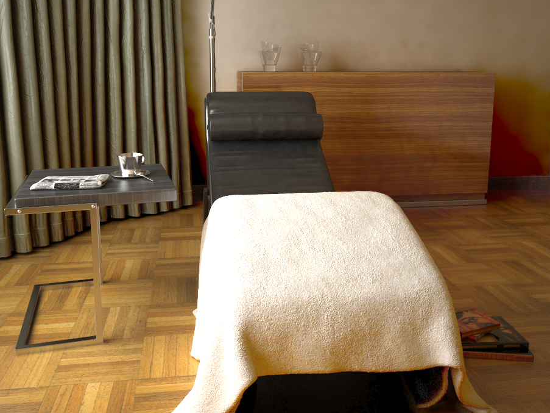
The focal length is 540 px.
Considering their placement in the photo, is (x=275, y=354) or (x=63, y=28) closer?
(x=275, y=354)

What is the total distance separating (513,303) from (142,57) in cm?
235

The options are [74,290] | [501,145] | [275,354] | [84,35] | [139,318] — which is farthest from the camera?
[501,145]

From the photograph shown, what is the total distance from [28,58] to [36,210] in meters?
1.18

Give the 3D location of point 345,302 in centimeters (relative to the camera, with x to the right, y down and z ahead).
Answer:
(18, 24, 140)

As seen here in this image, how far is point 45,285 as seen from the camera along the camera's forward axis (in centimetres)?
230

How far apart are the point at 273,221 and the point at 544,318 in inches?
46.9

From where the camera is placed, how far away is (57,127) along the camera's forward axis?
278 cm

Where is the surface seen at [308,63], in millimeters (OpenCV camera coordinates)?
(217, -921, 3402)

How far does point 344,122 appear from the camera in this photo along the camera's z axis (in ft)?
11.2

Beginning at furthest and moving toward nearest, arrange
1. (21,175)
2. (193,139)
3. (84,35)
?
(193,139) → (84,35) → (21,175)

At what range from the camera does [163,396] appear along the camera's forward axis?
1.61 metres

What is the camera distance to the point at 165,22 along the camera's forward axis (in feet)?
10.6

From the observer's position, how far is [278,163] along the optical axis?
8.43 ft

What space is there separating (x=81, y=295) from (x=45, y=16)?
1.38 m

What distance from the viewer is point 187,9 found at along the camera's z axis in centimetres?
350

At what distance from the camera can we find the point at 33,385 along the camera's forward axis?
5.39 ft

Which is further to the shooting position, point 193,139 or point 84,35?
point 193,139

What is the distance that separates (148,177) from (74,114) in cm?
112

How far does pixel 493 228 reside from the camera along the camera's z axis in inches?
126

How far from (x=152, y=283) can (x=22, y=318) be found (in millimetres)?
534

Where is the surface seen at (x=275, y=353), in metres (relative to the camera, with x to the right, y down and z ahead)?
(0.00, 0.36, 1.37)

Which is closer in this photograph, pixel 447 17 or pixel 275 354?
pixel 275 354
